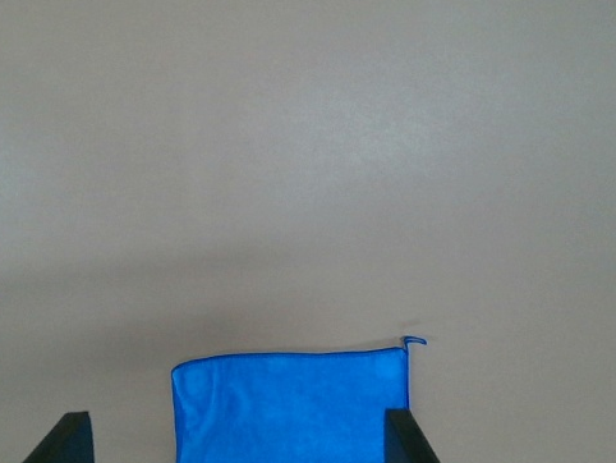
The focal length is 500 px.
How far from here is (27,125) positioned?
566 millimetres

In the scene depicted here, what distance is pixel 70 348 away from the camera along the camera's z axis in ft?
1.955

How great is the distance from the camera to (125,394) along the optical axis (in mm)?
605

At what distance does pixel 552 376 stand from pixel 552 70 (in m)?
0.360

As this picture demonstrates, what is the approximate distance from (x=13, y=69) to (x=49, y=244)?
21.1 cm

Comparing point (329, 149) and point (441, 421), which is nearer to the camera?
point (329, 149)

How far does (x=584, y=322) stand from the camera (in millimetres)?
611

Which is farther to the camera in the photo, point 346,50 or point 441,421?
point 441,421

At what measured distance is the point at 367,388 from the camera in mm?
610

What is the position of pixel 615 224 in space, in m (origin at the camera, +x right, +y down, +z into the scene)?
(0.357, -0.008, 0.599)

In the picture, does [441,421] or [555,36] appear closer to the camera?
[555,36]

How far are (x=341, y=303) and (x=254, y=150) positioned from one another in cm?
21.0

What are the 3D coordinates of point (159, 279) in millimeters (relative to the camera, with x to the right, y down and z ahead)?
(-182, 58, 591)

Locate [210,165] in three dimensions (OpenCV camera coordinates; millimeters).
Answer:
(-116, -77, 578)

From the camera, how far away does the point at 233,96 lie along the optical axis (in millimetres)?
570

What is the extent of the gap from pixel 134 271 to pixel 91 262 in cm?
5.5

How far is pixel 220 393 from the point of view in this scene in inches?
23.81

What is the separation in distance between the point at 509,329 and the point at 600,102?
27.9 centimetres

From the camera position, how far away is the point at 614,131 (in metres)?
0.587

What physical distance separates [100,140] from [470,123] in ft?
1.419

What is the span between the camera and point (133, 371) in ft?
1.974
